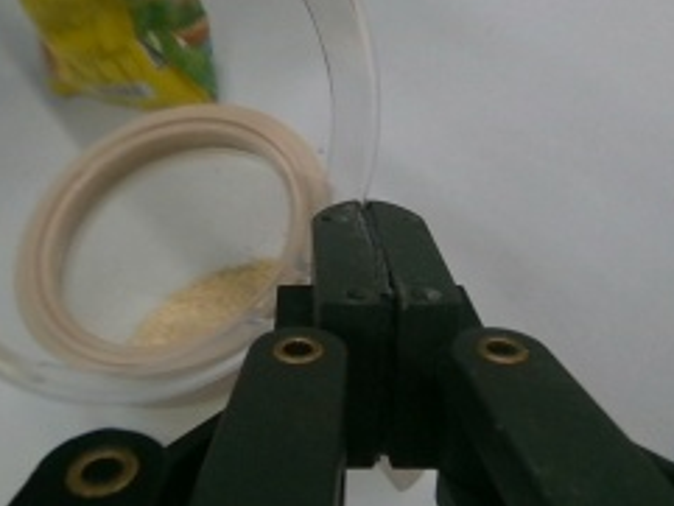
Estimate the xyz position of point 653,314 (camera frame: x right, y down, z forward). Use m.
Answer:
(0.103, 0.020, 0.203)

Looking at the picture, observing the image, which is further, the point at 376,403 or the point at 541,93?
the point at 541,93

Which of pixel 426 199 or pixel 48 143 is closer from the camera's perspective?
pixel 426 199

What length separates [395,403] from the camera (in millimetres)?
85

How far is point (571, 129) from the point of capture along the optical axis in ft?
0.81

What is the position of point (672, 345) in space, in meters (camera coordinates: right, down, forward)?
(0.106, 0.029, 0.197)

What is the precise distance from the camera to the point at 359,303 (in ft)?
0.28

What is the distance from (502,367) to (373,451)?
0.03m

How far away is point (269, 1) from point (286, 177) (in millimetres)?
219

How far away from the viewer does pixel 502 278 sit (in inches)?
8.64

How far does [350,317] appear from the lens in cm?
8.4

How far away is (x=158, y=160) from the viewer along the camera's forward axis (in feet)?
0.55

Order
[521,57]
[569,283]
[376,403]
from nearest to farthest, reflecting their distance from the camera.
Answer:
1. [376,403]
2. [569,283]
3. [521,57]

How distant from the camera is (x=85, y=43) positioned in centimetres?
25.2

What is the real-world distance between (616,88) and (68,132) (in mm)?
259

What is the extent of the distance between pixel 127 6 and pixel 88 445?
0.23 meters

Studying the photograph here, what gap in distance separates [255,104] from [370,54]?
0.198ft

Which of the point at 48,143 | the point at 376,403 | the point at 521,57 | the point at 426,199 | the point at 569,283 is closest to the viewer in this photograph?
the point at 376,403

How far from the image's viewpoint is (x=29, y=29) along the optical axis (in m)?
0.36

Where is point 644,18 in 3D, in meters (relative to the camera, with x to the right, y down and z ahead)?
(0.137, -0.105, 0.270)

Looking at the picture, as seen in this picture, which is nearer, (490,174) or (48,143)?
(490,174)

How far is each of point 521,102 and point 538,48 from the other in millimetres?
33

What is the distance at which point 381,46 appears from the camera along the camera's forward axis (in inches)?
11.55
